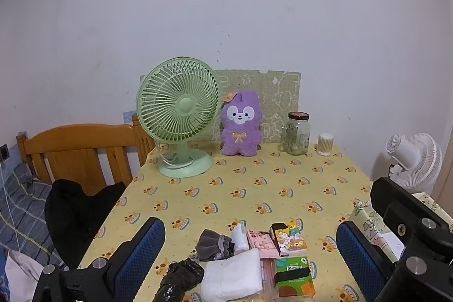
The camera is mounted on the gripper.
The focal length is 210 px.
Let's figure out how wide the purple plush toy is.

12.4 centimetres

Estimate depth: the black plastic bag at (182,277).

25.8 centimetres

